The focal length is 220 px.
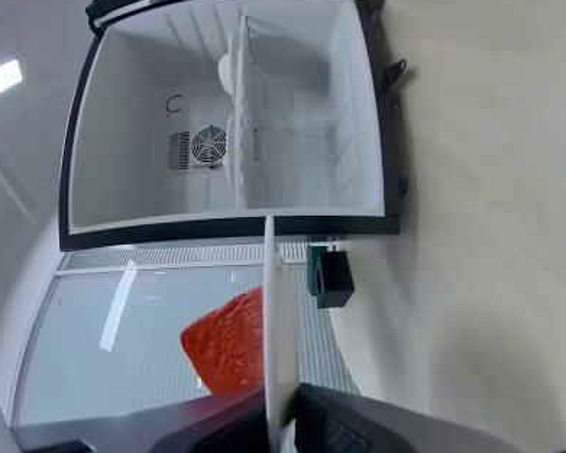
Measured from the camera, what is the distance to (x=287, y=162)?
477 millimetres

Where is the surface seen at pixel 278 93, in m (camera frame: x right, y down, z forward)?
(-0.012, -0.309, 0.493)

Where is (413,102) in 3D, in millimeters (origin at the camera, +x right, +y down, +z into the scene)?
(167, -173, 259)

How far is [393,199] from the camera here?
25.7 centimetres

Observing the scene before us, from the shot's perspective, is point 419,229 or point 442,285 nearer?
point 442,285

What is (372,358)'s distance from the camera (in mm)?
377

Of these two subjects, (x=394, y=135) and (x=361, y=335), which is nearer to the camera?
(x=394, y=135)

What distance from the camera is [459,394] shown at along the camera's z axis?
14.7 centimetres

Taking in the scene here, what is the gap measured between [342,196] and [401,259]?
152 mm

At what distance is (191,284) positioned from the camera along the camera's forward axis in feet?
3.316

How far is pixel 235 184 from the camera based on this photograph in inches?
11.52

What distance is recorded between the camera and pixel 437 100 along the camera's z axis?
21.3cm

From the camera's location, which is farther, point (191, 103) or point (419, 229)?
point (191, 103)

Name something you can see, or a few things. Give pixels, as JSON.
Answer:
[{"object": "plate", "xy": [274, 333]}, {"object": "slice", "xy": [230, 342]}]

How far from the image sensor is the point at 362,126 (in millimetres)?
296

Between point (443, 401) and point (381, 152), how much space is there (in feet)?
1.039

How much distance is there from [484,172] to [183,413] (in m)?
0.268

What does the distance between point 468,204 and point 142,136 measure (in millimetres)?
564
